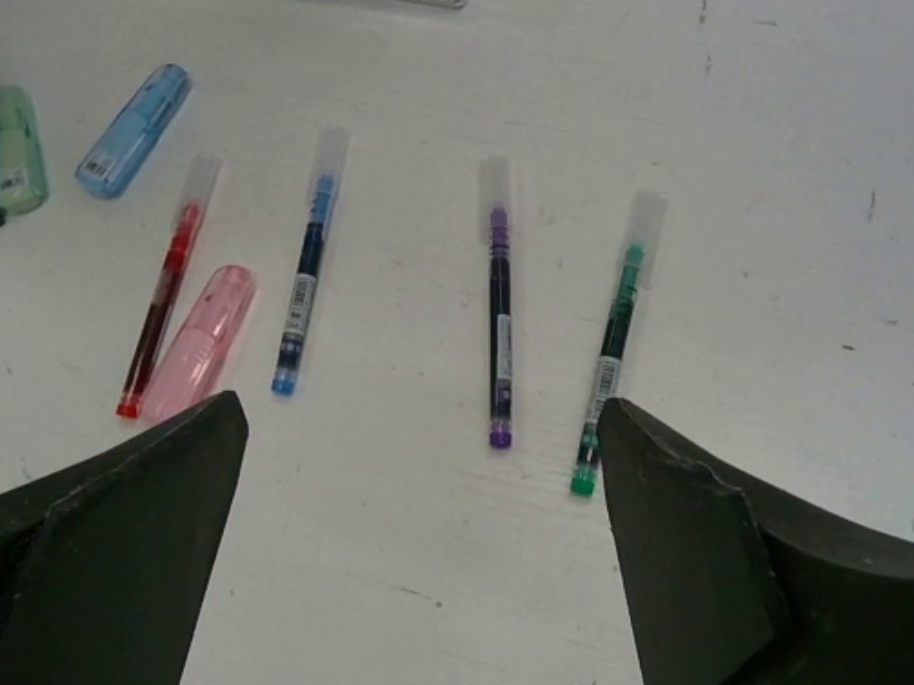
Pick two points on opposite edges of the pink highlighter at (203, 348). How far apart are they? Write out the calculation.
Physical span ≈ 2.6 cm
Edge pixels: (178, 334), (224, 360)
Span in the image = √((224 - 178)² + (360 - 334)²) = 53 px
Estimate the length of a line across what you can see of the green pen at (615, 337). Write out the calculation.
Physical span ≈ 11.9 cm
Edge pixels: (580, 494), (638, 239)
Span in the image = √((638 - 580)² + (494 - 239)²) = 262 px
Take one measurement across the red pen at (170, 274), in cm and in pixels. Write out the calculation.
Physical span ≈ 14.4 cm
Edge pixels: (123, 414), (210, 156)
Span in the image = √((210 - 123)² + (414 - 156)²) = 272 px
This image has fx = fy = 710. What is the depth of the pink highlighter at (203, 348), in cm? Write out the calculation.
Depth = focal length · physical span / span in the image = 710 · 2.6 / 53 = 34.8 cm
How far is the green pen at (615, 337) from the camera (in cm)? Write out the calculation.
Depth = focal length · physical span / span in the image = 710 · 11.9 / 262 = 32.2 cm
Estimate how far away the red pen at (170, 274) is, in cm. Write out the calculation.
Depth = focal length · physical span / span in the image = 710 · 14.4 / 272 = 37.6 cm
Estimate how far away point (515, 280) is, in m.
0.33
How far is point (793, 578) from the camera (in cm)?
6.8
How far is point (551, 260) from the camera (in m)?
0.33
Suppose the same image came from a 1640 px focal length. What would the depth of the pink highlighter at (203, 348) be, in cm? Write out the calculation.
Depth = focal length · physical span / span in the image = 1640 · 2.6 / 53 = 80.5 cm
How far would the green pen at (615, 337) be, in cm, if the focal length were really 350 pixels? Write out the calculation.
Depth = focal length · physical span / span in the image = 350 · 11.9 / 262 = 15.9 cm
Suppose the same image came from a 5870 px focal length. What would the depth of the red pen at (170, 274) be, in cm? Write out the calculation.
Depth = focal length · physical span / span in the image = 5870 · 14.4 / 272 = 310.8 cm
